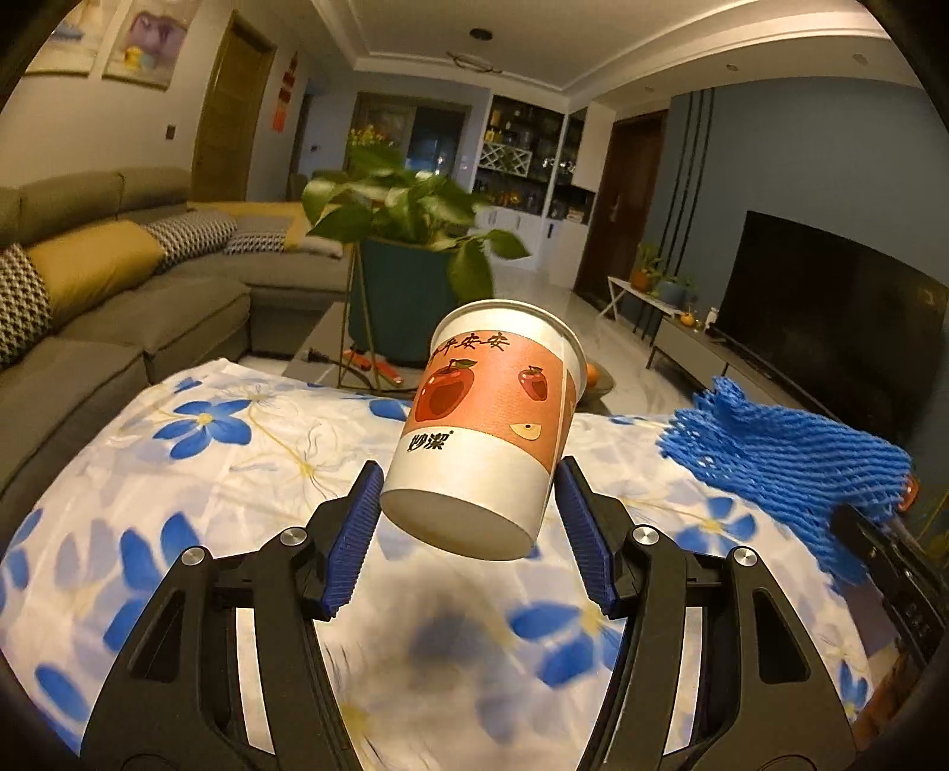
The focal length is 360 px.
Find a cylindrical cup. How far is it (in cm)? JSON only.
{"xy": [469, 477], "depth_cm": 9.6}
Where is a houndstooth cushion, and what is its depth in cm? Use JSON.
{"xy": [185, 236], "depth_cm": 118.7}
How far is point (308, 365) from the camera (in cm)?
67.1
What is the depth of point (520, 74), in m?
3.27
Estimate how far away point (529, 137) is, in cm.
402.9
